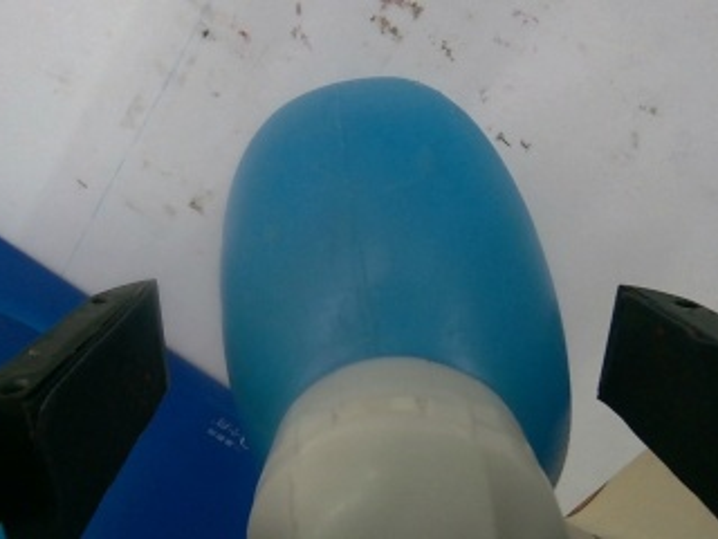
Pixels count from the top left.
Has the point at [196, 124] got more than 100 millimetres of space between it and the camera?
yes
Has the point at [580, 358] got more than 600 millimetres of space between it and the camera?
no
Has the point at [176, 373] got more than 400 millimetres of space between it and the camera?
no
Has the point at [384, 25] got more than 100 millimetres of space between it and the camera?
yes
